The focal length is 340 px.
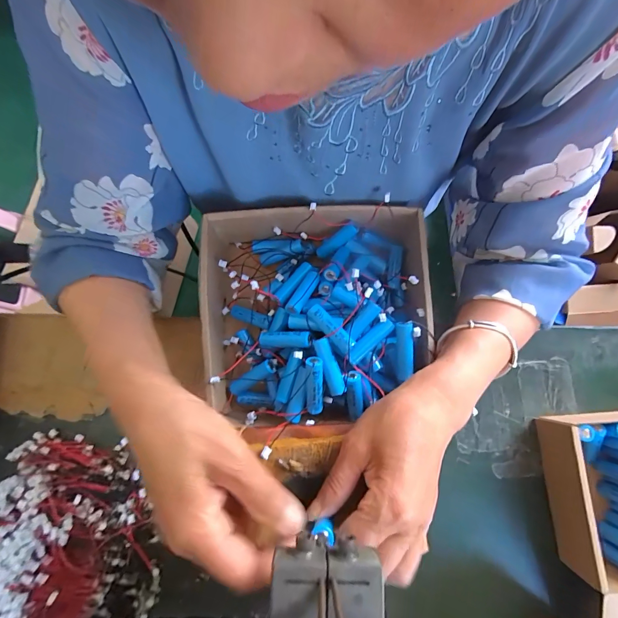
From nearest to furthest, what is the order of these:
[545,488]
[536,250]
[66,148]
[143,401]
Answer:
[143,401], [66,148], [536,250], [545,488]

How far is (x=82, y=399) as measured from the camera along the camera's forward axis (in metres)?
0.34

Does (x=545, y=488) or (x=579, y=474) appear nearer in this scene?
(x=579, y=474)

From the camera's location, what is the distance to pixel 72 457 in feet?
1.09

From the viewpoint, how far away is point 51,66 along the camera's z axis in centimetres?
20.1

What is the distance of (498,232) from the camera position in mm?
288

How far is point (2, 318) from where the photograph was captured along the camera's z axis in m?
0.35

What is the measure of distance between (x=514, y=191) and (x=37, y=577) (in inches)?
18.78

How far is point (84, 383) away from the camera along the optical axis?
0.35m

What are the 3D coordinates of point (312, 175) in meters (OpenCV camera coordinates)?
(0.003, -0.117, 0.301)

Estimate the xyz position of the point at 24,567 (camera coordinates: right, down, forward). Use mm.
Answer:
(-217, 197, 262)

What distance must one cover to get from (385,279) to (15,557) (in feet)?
1.27

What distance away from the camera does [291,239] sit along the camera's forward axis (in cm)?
35.6

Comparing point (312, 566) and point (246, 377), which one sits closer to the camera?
point (312, 566)

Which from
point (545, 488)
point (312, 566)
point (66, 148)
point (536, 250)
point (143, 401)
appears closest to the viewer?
point (312, 566)

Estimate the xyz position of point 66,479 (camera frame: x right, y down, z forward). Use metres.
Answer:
(-0.223, 0.157, 0.316)

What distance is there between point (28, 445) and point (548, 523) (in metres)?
0.51

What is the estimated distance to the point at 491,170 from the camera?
269 millimetres

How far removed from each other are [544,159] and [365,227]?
15.6cm

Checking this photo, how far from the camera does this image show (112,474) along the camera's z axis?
330 millimetres

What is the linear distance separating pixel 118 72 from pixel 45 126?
0.08m

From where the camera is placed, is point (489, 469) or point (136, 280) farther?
point (489, 469)

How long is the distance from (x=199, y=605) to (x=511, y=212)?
441 millimetres
